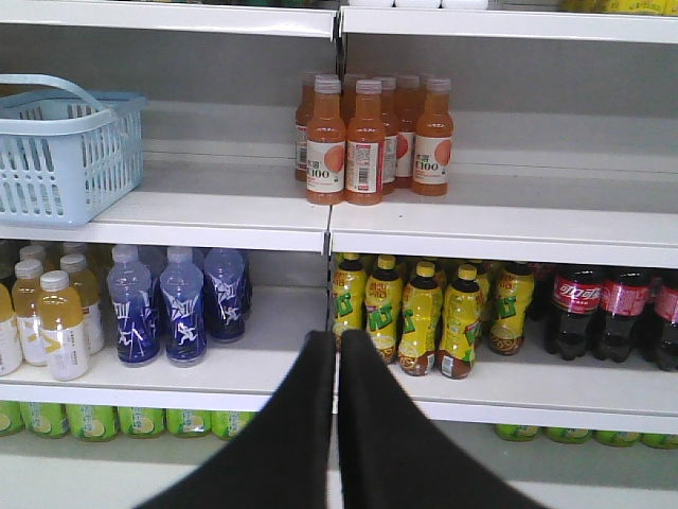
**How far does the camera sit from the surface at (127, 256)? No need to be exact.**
34 in

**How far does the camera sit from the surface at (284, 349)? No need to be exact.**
39 in

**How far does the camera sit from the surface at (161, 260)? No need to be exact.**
37 in

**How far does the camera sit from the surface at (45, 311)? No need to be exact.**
33 in

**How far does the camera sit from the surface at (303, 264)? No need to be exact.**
47 in

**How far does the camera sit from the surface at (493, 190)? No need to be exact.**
38 in

